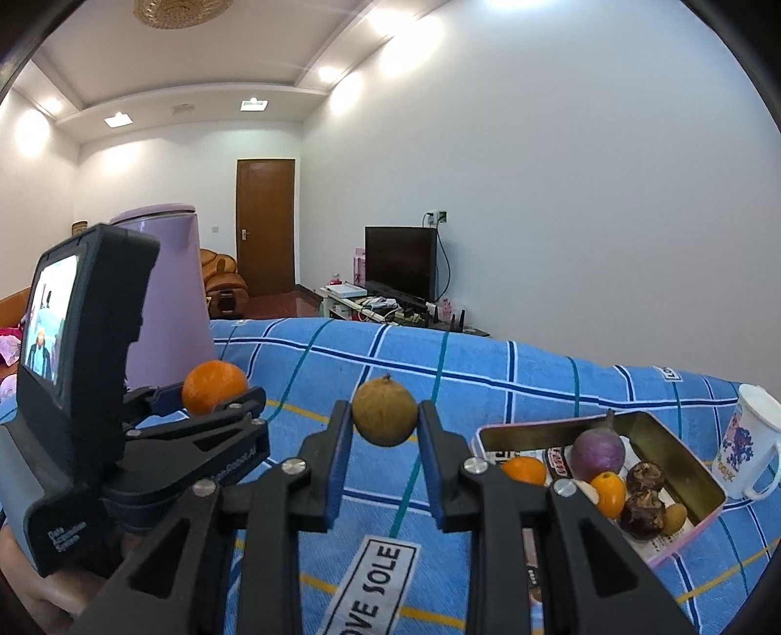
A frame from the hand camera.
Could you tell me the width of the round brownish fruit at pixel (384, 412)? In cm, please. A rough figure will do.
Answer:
3
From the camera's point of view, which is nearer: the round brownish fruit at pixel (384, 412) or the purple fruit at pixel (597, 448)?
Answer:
round brownish fruit
